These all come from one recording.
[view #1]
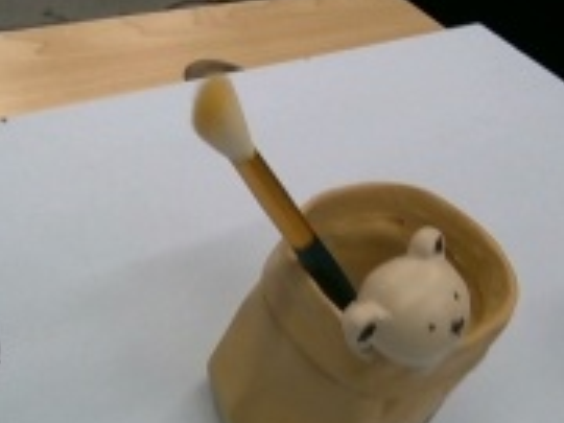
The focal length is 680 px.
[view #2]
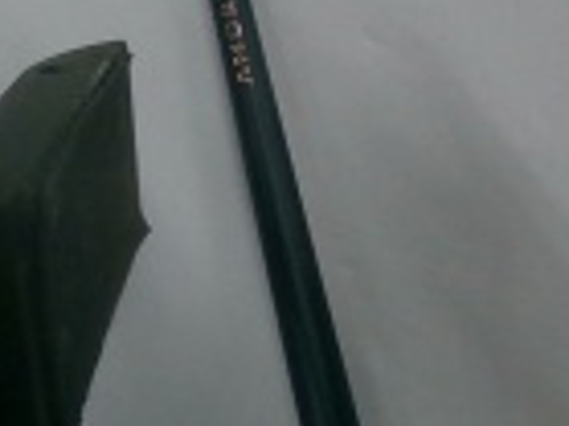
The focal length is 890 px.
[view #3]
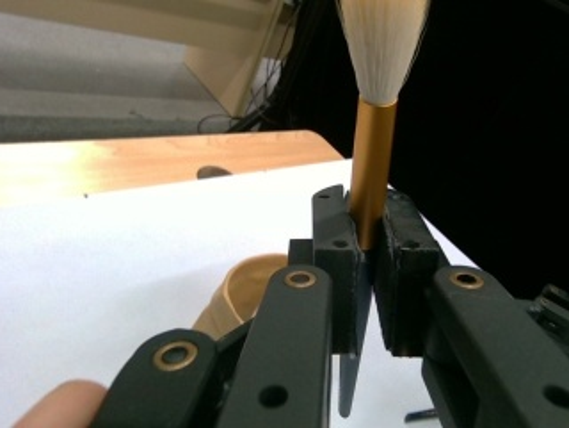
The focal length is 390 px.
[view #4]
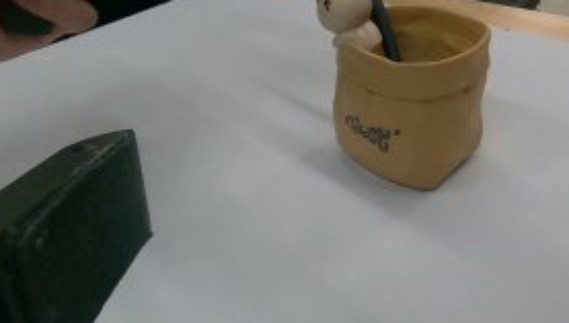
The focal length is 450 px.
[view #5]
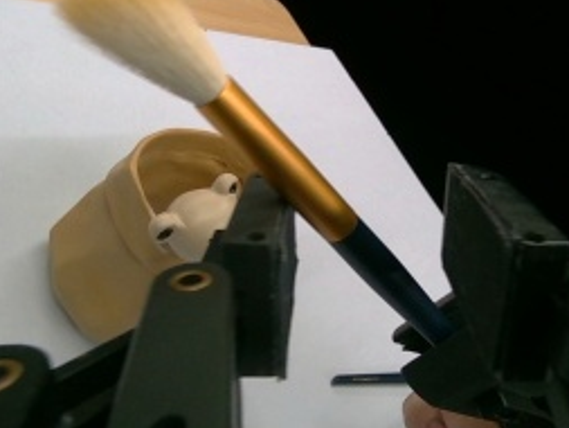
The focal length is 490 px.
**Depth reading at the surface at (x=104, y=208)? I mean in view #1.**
About 29.1 cm.

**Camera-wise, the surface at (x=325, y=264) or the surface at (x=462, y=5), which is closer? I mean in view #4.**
The surface at (x=325, y=264), I think.

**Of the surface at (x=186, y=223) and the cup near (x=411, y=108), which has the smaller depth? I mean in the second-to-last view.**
The cup near (x=411, y=108), I think.

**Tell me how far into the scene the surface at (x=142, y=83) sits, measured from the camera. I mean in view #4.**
I'd estimate 41.1 cm.

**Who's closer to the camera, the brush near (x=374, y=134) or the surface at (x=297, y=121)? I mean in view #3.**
The closer one is the brush near (x=374, y=134).

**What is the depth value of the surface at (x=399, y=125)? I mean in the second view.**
It's 13.3 cm away.

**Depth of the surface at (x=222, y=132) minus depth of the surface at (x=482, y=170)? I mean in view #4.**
Close to 8.3 cm.

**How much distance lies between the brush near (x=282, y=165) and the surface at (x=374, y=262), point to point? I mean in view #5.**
3.5 cm or so.

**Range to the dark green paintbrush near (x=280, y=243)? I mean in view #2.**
It's about 12.8 cm away.

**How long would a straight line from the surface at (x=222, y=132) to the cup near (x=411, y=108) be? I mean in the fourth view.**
Around 15.6 cm.

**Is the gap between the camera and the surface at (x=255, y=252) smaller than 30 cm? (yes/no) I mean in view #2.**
yes

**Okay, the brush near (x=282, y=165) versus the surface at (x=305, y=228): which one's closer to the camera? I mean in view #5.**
The brush near (x=282, y=165) sits closer.

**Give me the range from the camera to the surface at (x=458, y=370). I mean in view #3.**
Approximately 7.1 cm.

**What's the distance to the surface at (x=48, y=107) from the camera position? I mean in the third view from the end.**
About 152.1 cm from the camera.

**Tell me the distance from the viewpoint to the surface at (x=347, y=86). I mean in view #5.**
It's roughly 53.9 cm from the lens.

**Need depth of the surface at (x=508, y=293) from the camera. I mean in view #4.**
I'd estimate 17.8 cm.

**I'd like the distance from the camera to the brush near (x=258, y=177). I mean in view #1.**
The brush near (x=258, y=177) sits about 16.0 cm away.

